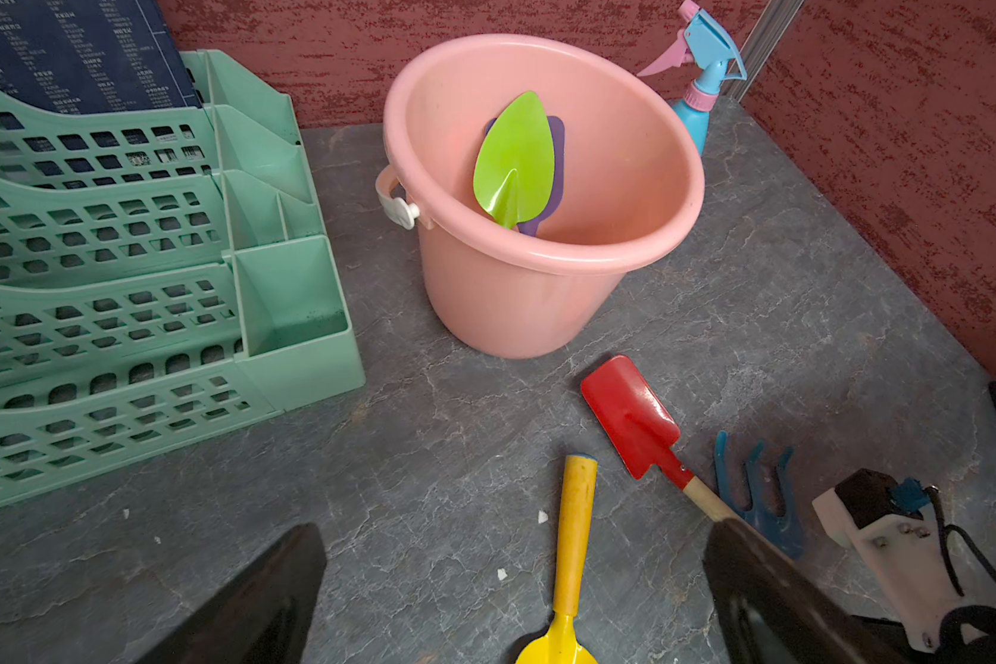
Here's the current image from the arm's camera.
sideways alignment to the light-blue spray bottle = right: 177 millimetres
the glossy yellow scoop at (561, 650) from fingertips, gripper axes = right: 32 millimetres, down: 225 millimetres, forward: 84 millimetres
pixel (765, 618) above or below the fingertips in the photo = below
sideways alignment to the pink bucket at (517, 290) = right: 2 millimetres
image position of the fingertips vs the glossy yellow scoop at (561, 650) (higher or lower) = higher
